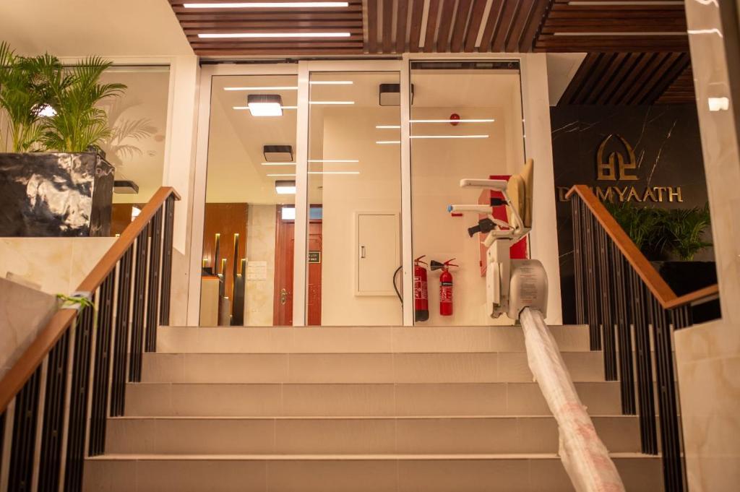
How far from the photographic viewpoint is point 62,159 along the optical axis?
541cm

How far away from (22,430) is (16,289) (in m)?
0.58

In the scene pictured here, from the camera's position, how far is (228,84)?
7.06 meters

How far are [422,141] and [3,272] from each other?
378 centimetres

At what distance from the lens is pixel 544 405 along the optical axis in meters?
4.12

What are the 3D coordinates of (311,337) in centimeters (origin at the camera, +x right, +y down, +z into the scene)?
(-40, 62, 482)

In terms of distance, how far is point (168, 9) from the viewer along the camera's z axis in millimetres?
5973

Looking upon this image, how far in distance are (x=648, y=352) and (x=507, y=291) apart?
3.21 feet

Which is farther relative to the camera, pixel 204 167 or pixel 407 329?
pixel 204 167

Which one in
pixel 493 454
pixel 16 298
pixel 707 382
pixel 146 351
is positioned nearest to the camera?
pixel 707 382

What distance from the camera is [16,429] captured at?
2746 mm

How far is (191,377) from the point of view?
14.5 feet

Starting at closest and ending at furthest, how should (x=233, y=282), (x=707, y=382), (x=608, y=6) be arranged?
(x=707, y=382)
(x=608, y=6)
(x=233, y=282)

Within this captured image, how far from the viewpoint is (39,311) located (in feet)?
10.4

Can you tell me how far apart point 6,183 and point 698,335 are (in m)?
4.92

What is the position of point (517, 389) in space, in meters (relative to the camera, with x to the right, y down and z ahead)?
(0.86, 0.84, 4.16)

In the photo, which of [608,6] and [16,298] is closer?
[16,298]

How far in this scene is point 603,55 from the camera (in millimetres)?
6891

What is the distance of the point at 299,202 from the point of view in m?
6.62

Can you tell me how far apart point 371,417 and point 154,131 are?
4054 mm

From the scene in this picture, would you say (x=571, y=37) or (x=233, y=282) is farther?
(x=233, y=282)

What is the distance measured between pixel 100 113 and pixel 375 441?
14.6 feet

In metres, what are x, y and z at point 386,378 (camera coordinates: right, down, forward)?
(0.11, 0.82, 4.44)
